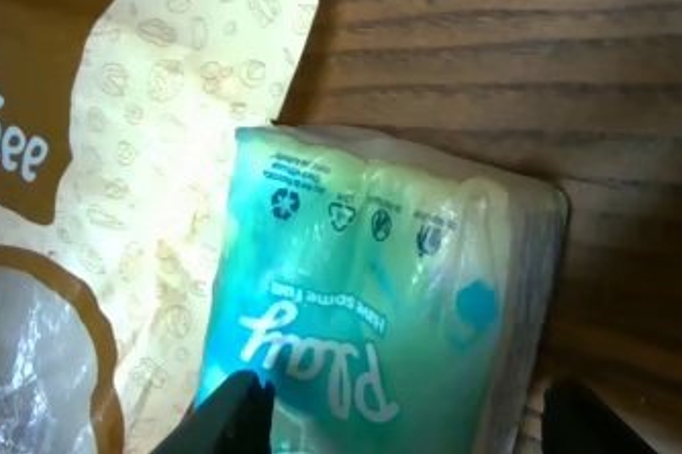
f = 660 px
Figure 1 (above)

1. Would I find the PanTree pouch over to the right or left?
Left
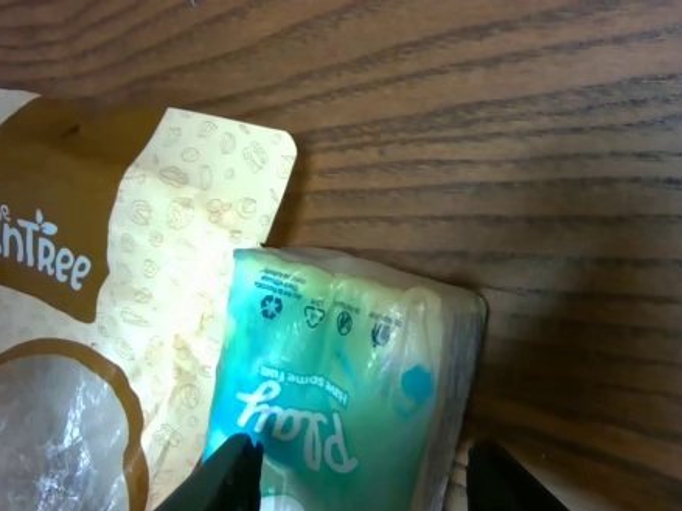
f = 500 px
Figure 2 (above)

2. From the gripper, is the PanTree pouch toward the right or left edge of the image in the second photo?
Left
